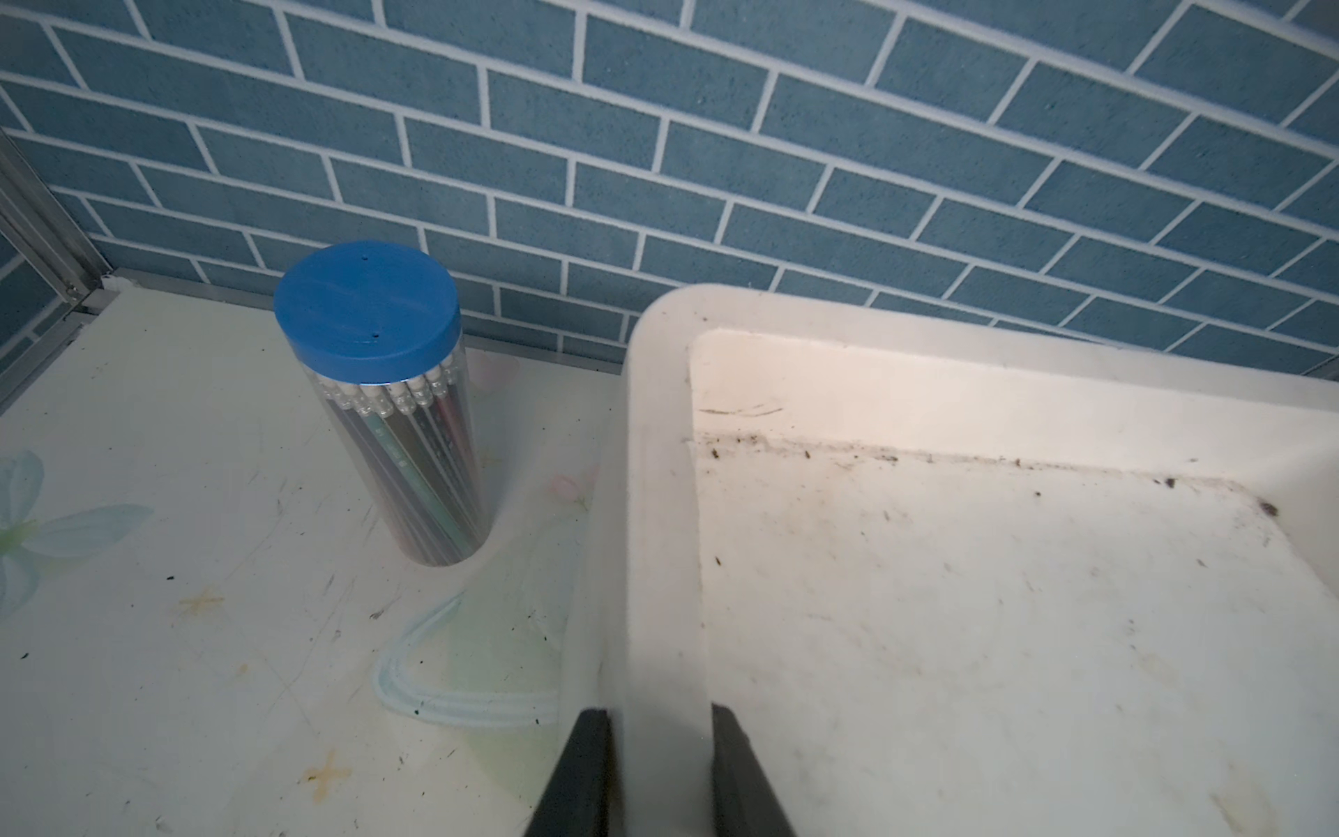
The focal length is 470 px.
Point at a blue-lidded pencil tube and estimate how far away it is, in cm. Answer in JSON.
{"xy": [365, 300], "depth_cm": 19.3}
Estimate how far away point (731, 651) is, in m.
0.108
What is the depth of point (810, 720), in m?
0.104
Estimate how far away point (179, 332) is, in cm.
39.5
